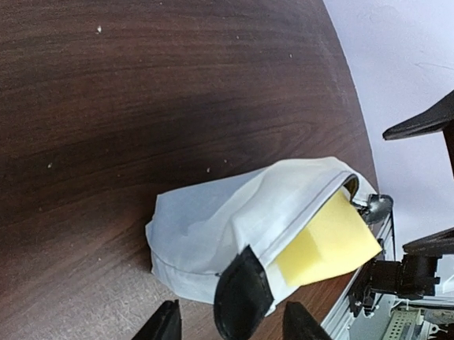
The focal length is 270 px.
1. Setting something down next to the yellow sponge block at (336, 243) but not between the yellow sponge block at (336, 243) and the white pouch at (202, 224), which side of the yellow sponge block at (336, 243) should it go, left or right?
Right
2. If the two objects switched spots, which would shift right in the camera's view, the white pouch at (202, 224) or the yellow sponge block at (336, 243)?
The white pouch
